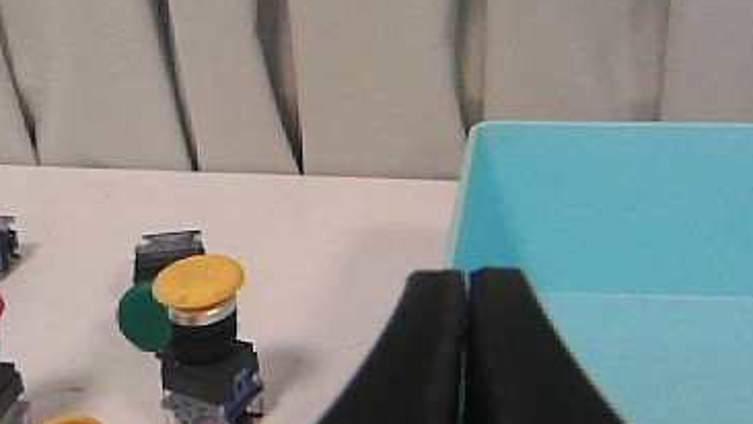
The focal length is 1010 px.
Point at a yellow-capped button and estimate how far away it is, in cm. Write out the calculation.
Location: (198, 280)
Edge pixels: (155, 281), (241, 281)
Apparent size = 241 - 155 = 86 px
Real size ~ 3.7 cm
Distance = focal length * real size / apparent size = 1010 * 3.7 / 86 = 43.5 cm
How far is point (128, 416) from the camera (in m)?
0.478
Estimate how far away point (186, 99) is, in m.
0.711
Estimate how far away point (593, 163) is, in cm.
53.5
